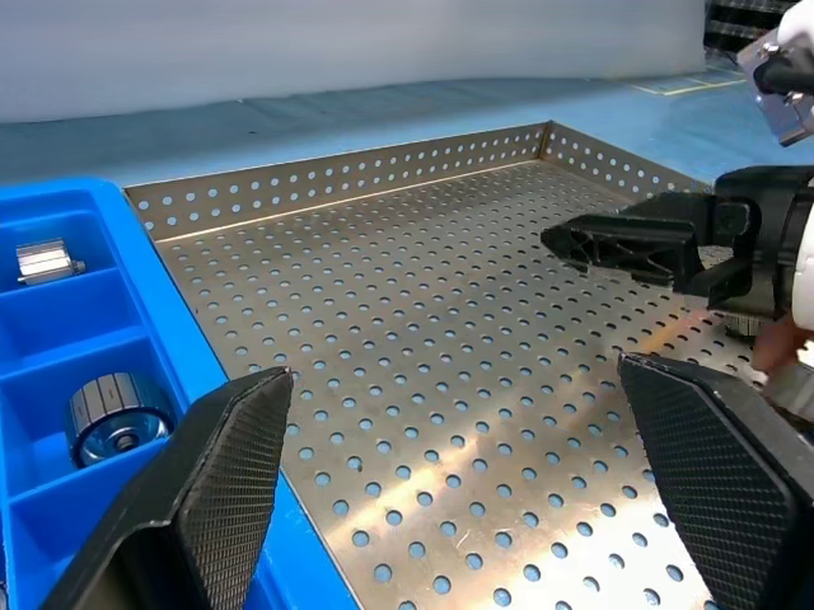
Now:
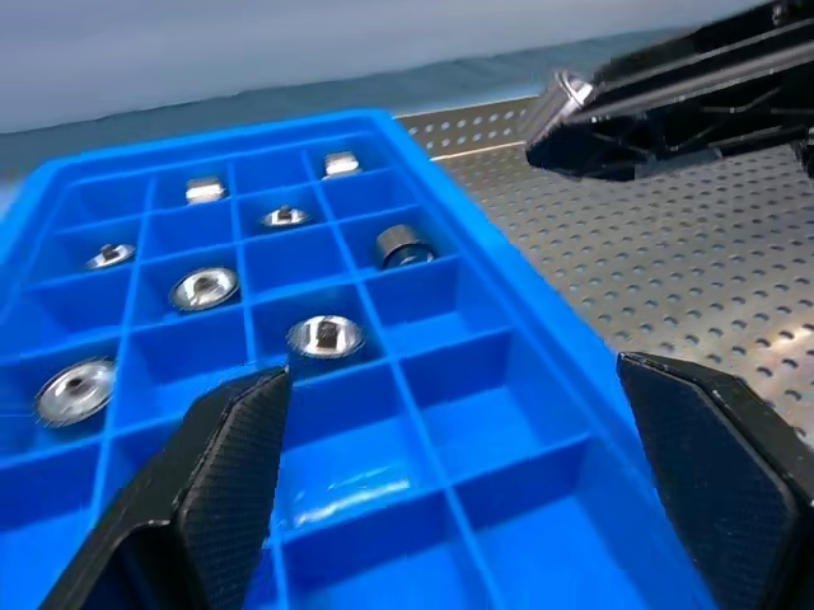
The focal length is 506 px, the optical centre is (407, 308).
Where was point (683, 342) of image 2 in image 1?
[495, 489]
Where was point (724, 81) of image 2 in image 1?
moved
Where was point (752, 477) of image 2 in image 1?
on the gripper
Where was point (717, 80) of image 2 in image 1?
moved
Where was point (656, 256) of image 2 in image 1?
[459, 356]
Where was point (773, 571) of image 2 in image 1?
on the gripper
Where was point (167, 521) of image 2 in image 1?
on the gripper
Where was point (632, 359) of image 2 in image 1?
on the gripper
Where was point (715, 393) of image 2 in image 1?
on the gripper
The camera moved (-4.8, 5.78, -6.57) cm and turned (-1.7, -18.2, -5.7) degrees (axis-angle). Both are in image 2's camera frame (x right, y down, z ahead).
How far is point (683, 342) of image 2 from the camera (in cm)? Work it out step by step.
Match in image 1: (495, 489)
Lens distortion: small
Without the rotation = (495, 489) rotated by (1.7, 18.2, 5.7) degrees = (654, 508)
Shift in y = 508 - 342 = 166 px
Pixels from centre = 508 - 308 = 200 px
Depth = (focal length * move down - pixels from centre * move ahead) / shift = (506 * 5.78 - 200 * (-6.57)) / 166 = (2924.68 - (-1314)) / 166 = 4238.68 / 166 = 25.5 cm
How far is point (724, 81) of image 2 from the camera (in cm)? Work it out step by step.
Match in image 1: it moved, so can't triangulate
Depth by eye ≈ 10.2 cm
